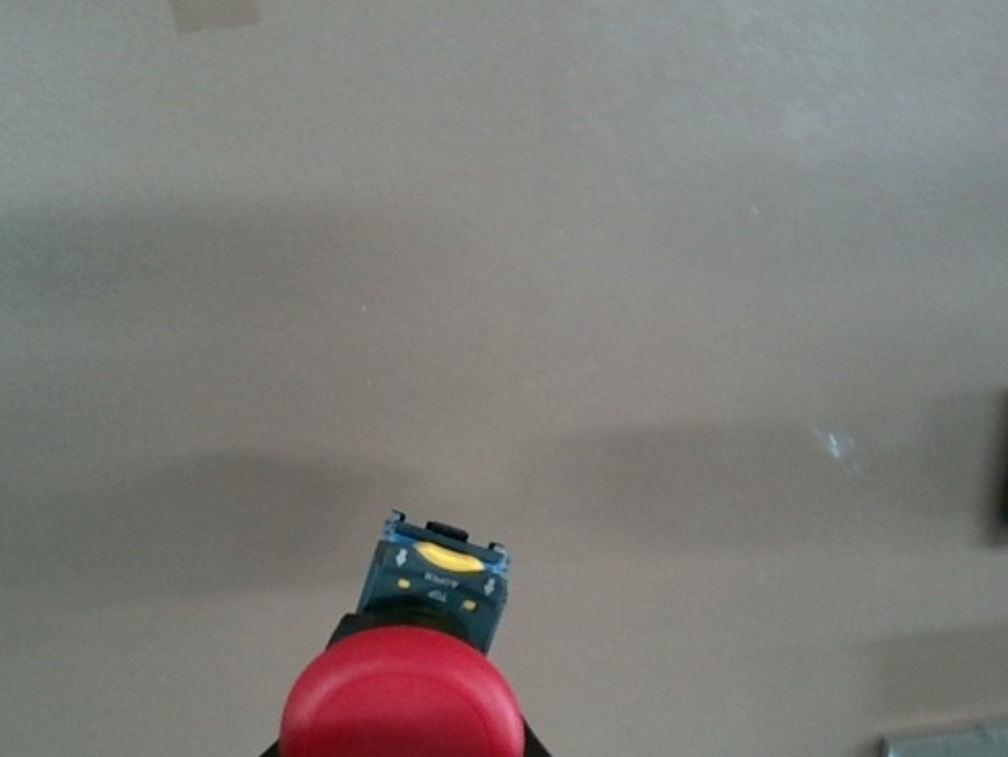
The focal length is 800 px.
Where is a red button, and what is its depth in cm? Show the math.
Pixel: (400, 735)
Edges: (281, 741), (522, 741)
Apparent size = 522 - 281 = 241 px
Real size: about 3.9 cm
Depth = focal length * real size / apparent size = 800 * 3.9 / 241 = 12.9 cm
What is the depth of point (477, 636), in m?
0.15
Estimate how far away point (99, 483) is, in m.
0.26
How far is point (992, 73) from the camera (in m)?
0.23
